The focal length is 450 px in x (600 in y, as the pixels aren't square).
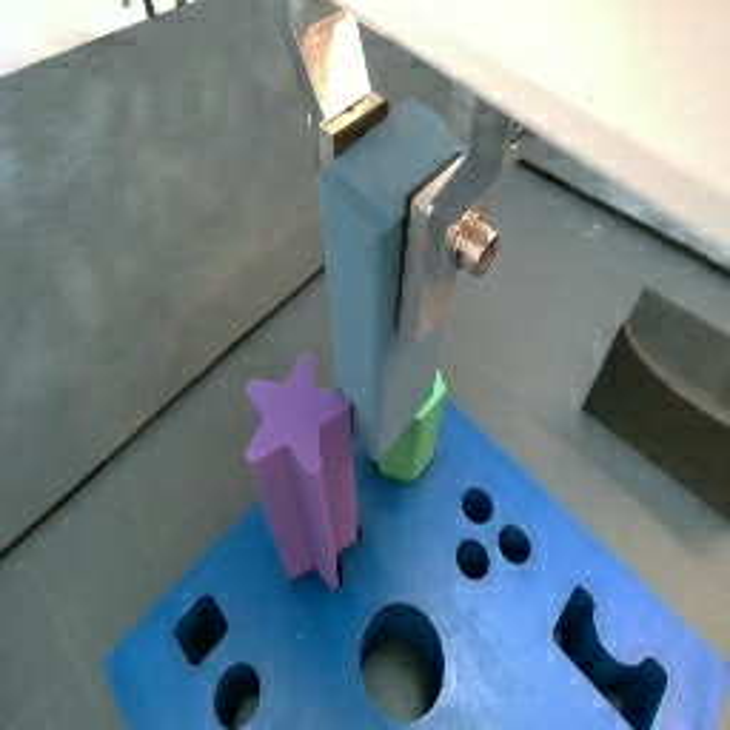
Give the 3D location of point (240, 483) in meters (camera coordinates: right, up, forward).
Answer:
(-0.086, -0.065, 0.333)

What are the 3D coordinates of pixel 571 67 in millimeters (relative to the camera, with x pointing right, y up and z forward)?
(32, 34, 67)

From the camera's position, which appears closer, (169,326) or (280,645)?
(280,645)

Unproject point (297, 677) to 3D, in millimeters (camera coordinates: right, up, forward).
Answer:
(-29, -116, 223)

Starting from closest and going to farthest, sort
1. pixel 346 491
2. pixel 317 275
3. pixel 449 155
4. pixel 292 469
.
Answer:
pixel 449 155 → pixel 292 469 → pixel 346 491 → pixel 317 275

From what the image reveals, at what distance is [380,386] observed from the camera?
17.1cm

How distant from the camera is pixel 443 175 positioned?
0.121 m

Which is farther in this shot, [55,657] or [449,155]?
[55,657]

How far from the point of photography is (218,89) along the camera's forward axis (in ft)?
1.284

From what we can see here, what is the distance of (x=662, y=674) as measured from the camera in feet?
0.741

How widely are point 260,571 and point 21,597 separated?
17.2cm

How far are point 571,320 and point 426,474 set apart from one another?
23.0 centimetres

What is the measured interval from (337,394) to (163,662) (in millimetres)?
142

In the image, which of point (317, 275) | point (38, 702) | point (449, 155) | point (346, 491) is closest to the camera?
point (449, 155)

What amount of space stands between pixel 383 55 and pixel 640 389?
36.6 centimetres

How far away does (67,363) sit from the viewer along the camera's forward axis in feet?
1.060

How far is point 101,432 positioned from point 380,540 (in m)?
0.223

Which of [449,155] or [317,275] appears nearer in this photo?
[449,155]

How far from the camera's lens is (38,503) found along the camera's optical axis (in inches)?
12.23

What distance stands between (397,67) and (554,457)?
36.3cm

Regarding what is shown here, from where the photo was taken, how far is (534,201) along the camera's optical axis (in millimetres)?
523

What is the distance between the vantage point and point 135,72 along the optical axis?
13.93 inches

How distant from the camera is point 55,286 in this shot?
12.60 inches
